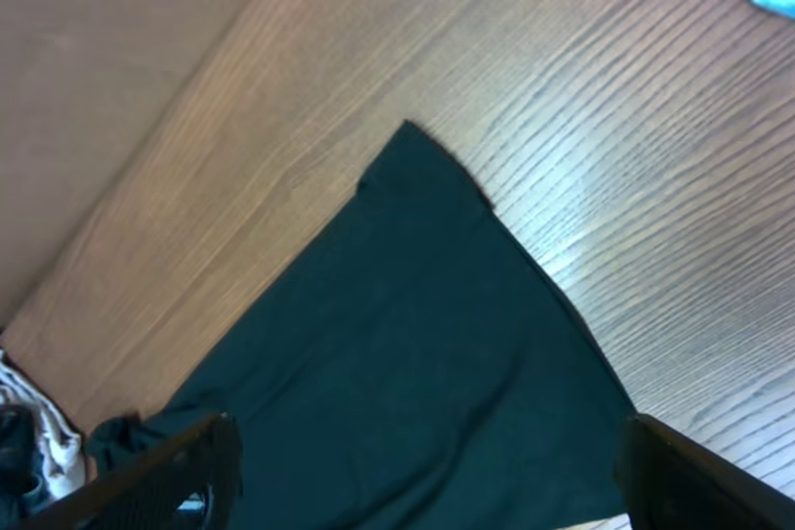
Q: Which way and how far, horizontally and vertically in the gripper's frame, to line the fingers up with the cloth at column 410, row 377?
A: Left: 0.7in, then down: 8.5in
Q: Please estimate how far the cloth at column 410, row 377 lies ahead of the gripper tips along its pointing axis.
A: 11.6in
